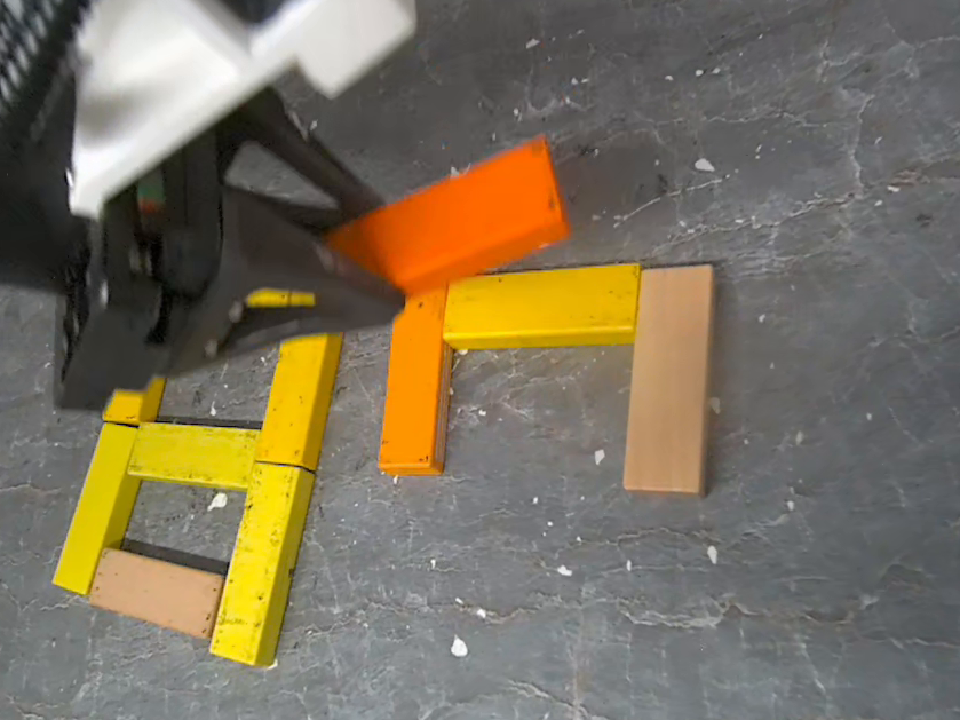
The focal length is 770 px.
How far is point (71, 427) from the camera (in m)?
0.48
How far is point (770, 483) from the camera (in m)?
0.29
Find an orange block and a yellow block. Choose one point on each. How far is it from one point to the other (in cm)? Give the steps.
Orange block: pixel (482, 220), depth ≈ 23.2 cm
Yellow block: pixel (536, 306), depth ≈ 34.3 cm
Gap across the image ≈ 3.0 cm
Depth gap = 34.3 − 23.2 = 11.1 cm
Straight-line distance = √(gap across the image² + depth gap²) = √(3.0² + 11.1²) = 11.5 cm
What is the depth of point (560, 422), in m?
0.34
